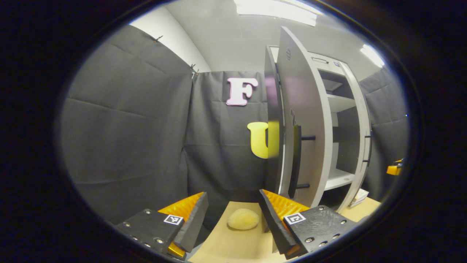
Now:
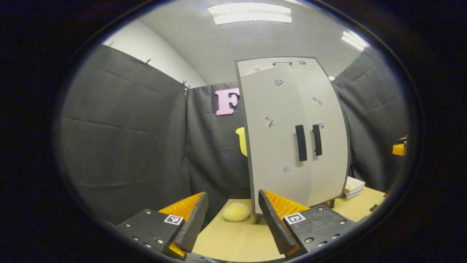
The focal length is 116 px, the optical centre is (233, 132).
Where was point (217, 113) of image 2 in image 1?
[228, 102]
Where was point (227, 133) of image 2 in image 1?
[237, 126]
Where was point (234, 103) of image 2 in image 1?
[248, 94]
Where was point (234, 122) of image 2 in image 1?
[246, 115]
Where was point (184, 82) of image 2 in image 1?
[192, 65]
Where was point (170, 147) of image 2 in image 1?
[168, 138]
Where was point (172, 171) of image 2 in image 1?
[167, 166]
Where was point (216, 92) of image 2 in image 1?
[228, 79]
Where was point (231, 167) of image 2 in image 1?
[238, 167]
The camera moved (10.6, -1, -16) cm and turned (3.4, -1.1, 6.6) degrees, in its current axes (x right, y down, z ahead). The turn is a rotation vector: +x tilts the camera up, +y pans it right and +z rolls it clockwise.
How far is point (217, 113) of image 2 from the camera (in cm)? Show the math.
In image 1: (228, 102)
Lens distortion: too large to triangulate
Depth by eye ≈ 115.0 cm
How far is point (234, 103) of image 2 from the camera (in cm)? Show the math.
In image 1: (248, 94)
Lens distortion: too large to triangulate
Depth by eye ≈ 115.9 cm
